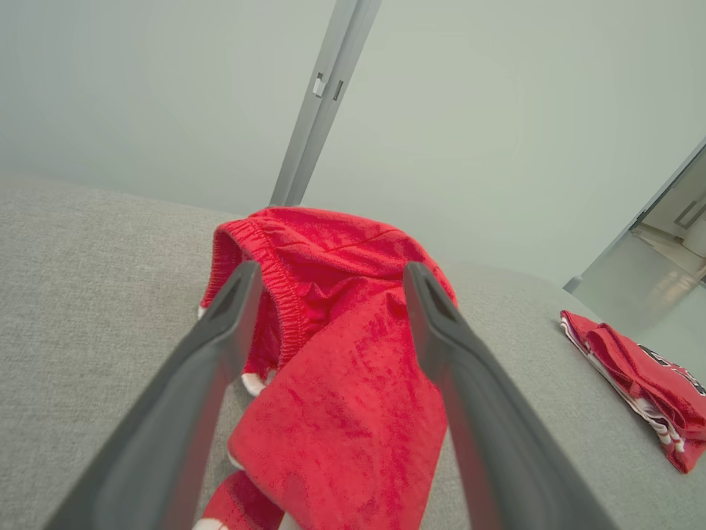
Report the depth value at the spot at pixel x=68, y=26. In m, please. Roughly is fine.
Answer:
The camera is 0.45 m from the spot at pixel x=68, y=26.
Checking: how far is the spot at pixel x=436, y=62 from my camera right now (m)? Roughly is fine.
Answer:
Somewhere near 0.66 m.
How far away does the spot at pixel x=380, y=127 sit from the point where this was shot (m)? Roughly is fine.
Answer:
0.70 m or so.
